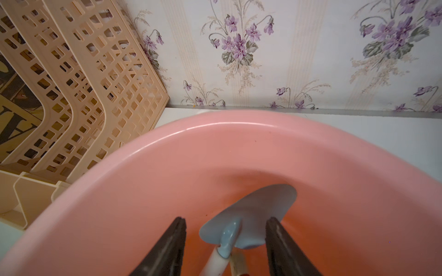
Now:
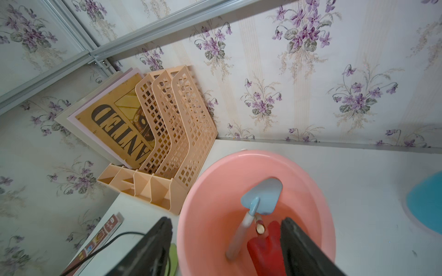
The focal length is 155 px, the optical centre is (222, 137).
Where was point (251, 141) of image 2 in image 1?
[220, 109]
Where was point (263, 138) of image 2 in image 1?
[238, 104]
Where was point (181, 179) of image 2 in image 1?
hidden
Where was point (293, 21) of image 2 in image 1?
out of view
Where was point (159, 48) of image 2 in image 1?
out of view
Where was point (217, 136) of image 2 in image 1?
[168, 104]
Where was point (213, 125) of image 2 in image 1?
[161, 85]
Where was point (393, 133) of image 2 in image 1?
[426, 92]
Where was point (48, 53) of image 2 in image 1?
out of view
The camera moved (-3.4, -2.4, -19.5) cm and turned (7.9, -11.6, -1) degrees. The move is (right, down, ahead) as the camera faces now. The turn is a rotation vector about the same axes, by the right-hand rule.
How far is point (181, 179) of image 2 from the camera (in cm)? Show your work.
In image 1: hidden, so can't triangulate
Depth ≈ 46.4 cm
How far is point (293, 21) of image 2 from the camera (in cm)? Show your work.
In image 1: out of view, so can't triangulate
Depth ≈ 32.2 cm
